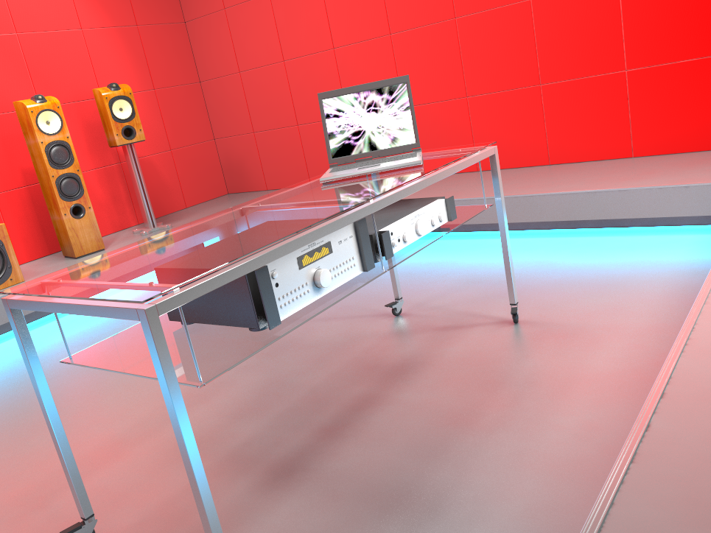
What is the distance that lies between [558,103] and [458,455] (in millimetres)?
2882

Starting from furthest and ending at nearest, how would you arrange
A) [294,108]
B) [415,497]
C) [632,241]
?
[294,108] > [632,241] > [415,497]

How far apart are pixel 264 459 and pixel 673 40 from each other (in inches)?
123

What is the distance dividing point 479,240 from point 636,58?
134 centimetres

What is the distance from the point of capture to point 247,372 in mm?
2538

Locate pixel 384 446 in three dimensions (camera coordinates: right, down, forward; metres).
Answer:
(0.08, 0.51, 1.84)

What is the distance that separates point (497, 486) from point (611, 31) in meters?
3.03

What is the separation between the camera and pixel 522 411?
1877 millimetres

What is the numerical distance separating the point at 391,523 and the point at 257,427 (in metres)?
0.71

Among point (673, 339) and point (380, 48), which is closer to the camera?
point (673, 339)

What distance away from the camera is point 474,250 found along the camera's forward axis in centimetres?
354

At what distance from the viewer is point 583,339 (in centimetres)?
225

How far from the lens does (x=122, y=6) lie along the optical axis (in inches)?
200

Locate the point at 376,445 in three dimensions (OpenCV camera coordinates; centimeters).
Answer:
(6, 51, 185)

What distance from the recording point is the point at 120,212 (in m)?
5.08

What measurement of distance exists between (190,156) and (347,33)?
180 cm

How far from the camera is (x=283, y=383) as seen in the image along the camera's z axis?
2.38m

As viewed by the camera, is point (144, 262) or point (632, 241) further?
point (632, 241)

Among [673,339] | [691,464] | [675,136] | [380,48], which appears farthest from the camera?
[380,48]

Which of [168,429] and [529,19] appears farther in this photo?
[529,19]

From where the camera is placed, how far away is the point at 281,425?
2.08m

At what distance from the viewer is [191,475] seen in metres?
1.27

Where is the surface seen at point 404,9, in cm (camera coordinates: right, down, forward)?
(33, -172, 437)
